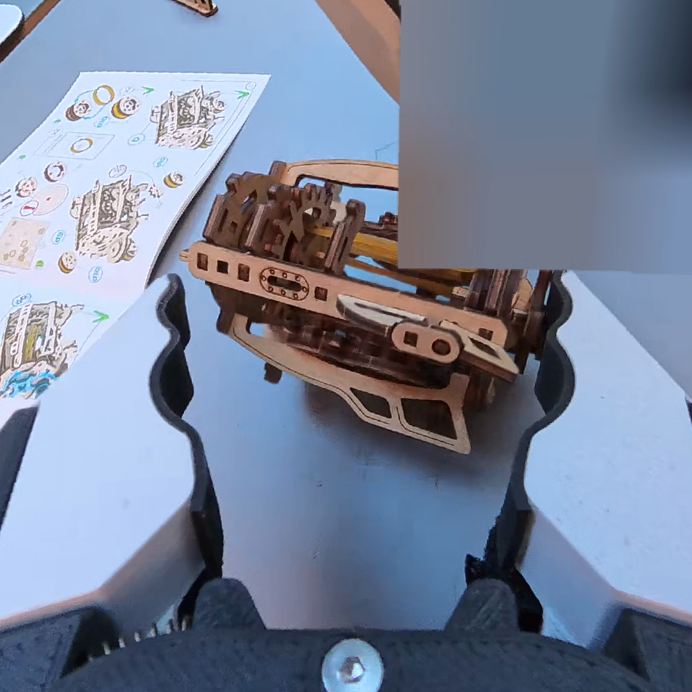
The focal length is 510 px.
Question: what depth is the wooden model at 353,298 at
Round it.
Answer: 12 cm.

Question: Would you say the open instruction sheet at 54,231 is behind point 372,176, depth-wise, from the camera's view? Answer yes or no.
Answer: Yes.

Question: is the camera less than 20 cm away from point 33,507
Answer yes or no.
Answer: Yes.

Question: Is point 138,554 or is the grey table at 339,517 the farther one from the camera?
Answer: The grey table at 339,517.

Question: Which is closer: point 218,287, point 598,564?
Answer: Point 598,564.

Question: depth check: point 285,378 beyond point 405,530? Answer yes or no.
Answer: Yes.

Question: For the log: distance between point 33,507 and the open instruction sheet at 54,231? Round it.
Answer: 23 cm.

